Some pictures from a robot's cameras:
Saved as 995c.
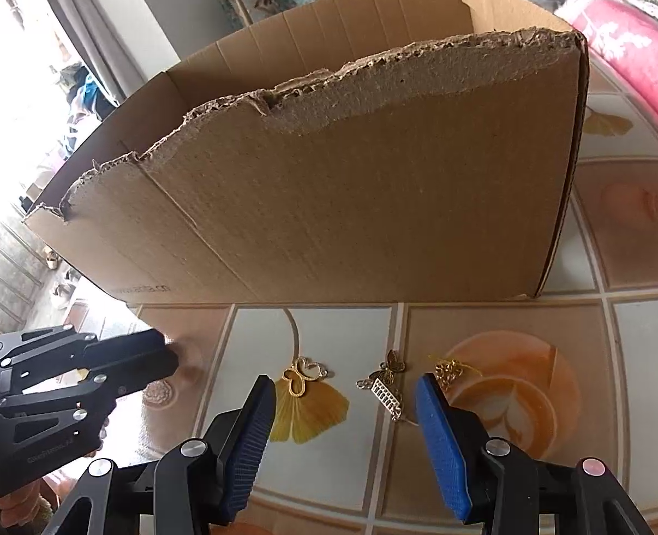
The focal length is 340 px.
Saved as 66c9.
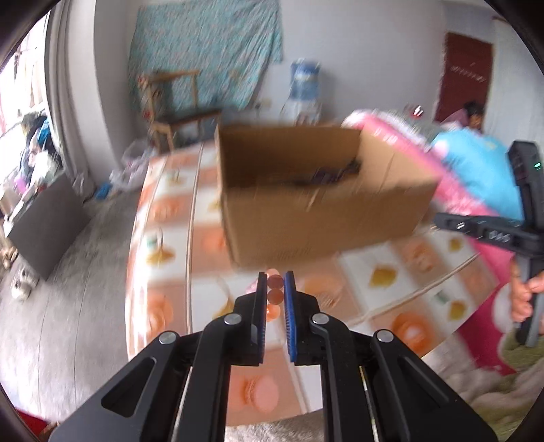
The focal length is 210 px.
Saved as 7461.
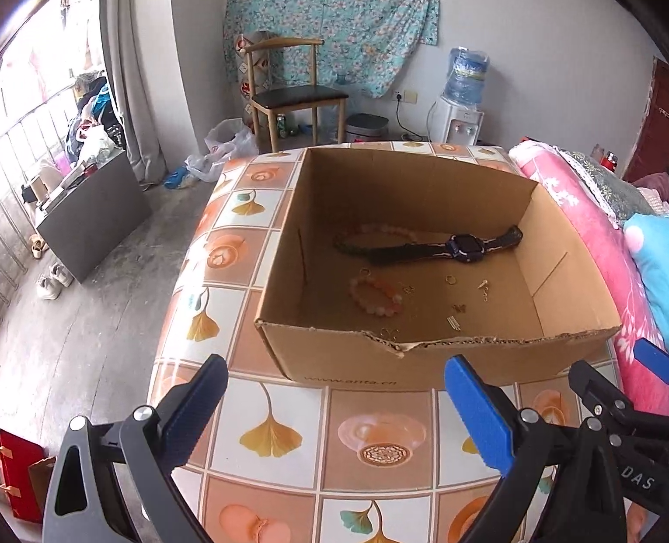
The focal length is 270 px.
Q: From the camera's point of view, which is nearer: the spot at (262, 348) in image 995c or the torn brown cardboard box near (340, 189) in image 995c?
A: torn brown cardboard box near (340, 189) in image 995c
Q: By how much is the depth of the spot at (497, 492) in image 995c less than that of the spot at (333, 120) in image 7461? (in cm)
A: 143.2
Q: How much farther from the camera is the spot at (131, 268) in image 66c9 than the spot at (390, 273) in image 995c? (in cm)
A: 12.4
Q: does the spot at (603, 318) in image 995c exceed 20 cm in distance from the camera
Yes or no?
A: No
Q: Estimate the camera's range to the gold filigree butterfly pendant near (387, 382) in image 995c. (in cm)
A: 13.2
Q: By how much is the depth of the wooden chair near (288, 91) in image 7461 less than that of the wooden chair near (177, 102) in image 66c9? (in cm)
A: 33.0
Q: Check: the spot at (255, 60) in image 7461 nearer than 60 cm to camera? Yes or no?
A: No
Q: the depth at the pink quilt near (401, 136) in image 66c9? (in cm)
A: 55.9
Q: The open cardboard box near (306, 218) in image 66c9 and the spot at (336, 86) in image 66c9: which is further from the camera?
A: spot at (336, 86) in image 66c9
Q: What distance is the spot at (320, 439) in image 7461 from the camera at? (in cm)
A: 19.0
